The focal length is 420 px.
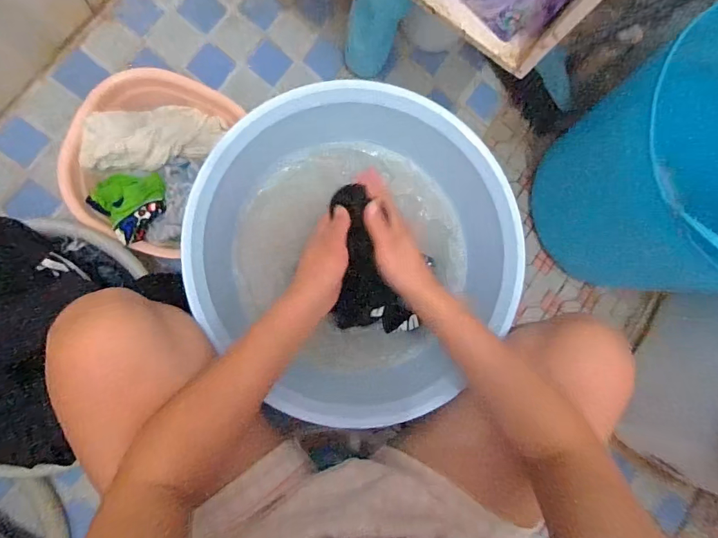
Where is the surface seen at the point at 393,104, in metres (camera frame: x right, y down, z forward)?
(0.042, -0.204, 0.521)

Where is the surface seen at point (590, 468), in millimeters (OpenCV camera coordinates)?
(187, 161, 340)

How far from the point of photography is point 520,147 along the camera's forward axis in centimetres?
88.9

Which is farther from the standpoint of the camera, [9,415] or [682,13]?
[682,13]

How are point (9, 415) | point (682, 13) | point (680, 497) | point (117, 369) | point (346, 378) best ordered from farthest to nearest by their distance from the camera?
point (680, 497)
point (682, 13)
point (9, 415)
point (346, 378)
point (117, 369)

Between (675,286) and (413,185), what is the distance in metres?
0.634

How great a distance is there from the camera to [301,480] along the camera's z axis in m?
0.487

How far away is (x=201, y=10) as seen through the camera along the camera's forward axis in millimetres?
770

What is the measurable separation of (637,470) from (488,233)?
77.0cm

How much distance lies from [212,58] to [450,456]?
0.766m

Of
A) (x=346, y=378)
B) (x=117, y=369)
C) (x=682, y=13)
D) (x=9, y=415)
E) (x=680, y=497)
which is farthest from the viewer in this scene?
(x=680, y=497)

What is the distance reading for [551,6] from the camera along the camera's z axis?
1.453 feet

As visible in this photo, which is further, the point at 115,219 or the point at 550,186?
the point at 550,186

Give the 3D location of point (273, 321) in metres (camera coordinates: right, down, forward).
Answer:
(-0.076, 0.047, 0.376)

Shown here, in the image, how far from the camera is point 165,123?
26.36 inches

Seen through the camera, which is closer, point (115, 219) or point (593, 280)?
point (115, 219)

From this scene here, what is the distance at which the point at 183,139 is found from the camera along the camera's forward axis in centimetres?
67.9

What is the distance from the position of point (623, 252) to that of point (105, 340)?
0.990m

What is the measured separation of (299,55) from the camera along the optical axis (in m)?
0.804

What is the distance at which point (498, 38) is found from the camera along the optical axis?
1.627 feet

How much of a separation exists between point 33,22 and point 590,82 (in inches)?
37.30

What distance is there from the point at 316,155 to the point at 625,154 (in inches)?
27.22

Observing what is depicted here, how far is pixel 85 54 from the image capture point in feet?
2.389
